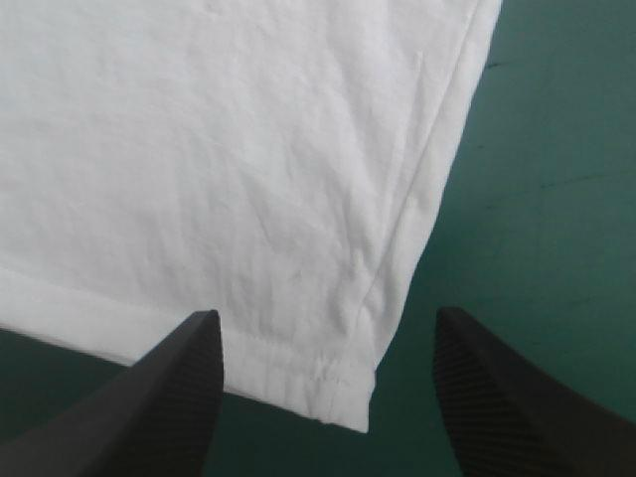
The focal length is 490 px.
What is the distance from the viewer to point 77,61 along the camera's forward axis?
16.5cm

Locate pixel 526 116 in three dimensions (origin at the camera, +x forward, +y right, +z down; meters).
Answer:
(0.161, 0.068, -0.032)

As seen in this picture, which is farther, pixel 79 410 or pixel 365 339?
pixel 365 339

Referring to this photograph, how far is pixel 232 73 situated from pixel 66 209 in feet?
0.248

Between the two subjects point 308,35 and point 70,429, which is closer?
point 70,429

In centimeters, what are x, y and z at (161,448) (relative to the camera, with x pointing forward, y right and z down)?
(8.3, -2.6, 3.9)

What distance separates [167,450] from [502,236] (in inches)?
4.93

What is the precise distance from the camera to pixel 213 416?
0.114m

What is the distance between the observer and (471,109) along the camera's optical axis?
162 mm

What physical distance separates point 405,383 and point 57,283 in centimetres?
13.0

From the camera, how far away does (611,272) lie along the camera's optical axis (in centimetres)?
16.7

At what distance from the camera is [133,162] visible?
0.555 ft

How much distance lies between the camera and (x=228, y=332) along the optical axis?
0.178m

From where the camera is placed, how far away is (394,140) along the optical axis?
161mm

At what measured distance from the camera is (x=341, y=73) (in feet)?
0.521

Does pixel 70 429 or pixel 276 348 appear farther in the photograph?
pixel 276 348

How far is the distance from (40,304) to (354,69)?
0.453ft

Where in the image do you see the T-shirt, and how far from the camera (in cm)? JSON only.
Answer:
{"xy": [198, 148], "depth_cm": 16.7}
